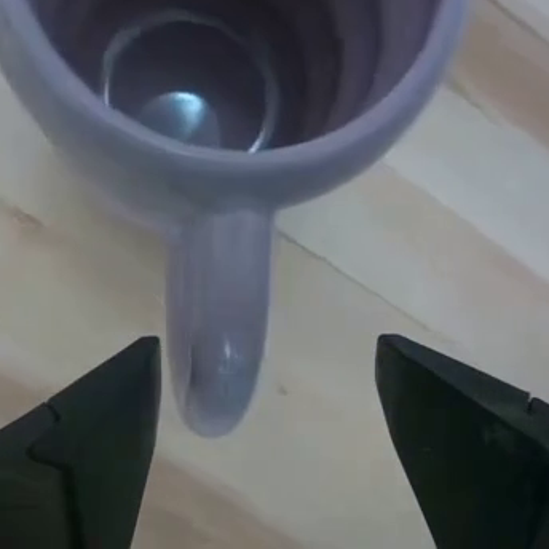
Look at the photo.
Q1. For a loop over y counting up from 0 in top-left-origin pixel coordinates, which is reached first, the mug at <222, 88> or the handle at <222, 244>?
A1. the mug

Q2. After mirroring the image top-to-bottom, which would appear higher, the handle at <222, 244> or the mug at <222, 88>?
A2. the handle

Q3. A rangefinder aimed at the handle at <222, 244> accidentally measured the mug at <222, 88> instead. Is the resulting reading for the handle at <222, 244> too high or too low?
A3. too high

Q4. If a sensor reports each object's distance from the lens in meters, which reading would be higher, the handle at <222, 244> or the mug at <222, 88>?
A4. the mug

